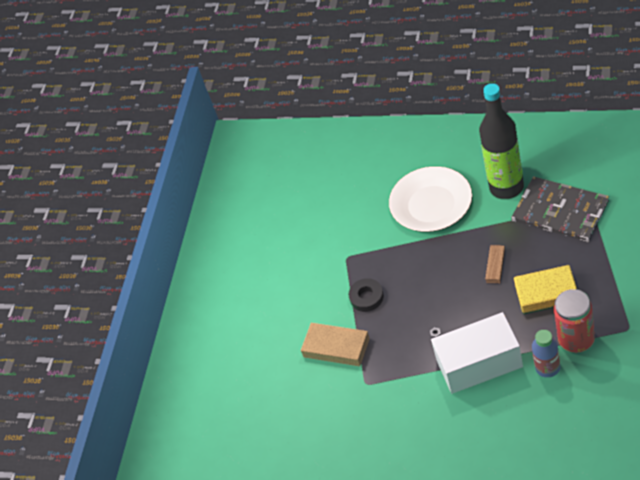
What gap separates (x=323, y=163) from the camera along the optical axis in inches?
117.04

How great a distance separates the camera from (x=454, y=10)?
4.174 m

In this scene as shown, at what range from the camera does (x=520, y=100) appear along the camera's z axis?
387.6 cm

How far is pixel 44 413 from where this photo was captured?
354.3cm

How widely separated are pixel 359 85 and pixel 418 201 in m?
1.284

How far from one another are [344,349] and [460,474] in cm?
35.9

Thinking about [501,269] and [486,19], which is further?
[486,19]

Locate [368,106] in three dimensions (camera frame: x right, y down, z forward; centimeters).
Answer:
(14.9, -40.9, 399.3)

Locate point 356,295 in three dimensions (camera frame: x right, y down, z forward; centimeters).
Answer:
(7.6, 11.5, 270.0)

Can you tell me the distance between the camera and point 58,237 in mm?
3932

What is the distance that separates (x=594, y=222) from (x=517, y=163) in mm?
200

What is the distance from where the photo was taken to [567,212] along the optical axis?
272.4 cm

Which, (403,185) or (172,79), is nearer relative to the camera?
(403,185)

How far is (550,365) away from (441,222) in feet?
1.477

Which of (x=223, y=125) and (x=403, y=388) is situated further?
(x=223, y=125)

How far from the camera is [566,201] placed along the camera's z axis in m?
2.743

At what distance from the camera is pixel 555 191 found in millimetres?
2765
